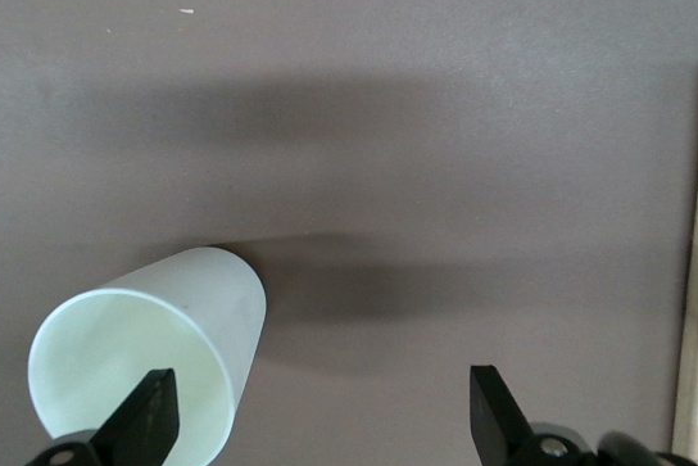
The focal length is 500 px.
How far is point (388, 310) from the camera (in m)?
0.242
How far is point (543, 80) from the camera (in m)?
0.215
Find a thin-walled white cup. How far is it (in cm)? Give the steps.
Position in the image: (186, 313)
Edges: (45, 321), (244, 384)
Apparent span = sqrt((244 - 45)^2 + (384 - 321)^2) = 209 px
Physical span ≈ 7.2 cm
Distance = focal length * physical span / apparent span = 500 * 7.2 / 209 = 17.2 cm
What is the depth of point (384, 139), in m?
0.227
